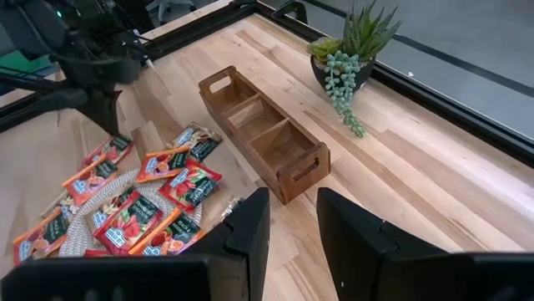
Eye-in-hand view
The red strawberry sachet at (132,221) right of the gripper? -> no
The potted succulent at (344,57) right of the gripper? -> yes
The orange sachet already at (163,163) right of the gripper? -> no
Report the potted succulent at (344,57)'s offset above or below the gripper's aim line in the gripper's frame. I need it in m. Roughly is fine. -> The up/down move of the end effector in its own frame that lines it up with the potted succulent at (344,57) is 0.05 meters up.
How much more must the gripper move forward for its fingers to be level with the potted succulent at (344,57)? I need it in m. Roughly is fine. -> Roughly 0.32 meters.
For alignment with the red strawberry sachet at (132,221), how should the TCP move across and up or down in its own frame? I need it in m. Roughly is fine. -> The in-plane displacement from the gripper axis to the red strawberry sachet at (132,221) amounts to 0.19 meters left and 0.16 meters down.
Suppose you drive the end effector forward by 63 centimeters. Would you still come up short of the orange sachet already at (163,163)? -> no
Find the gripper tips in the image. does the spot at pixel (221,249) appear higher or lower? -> In the image, the spot at pixel (221,249) appears lower than the gripper tips.
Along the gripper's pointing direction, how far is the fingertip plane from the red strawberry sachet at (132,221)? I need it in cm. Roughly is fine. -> Around 20 centimeters forward.
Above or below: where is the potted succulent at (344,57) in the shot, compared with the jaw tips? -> The potted succulent at (344,57) appears above the jaw tips in the shot.
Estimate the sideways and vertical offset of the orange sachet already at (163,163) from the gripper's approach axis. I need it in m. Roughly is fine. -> Move the gripper 0.18 meters left and 0.11 meters down.
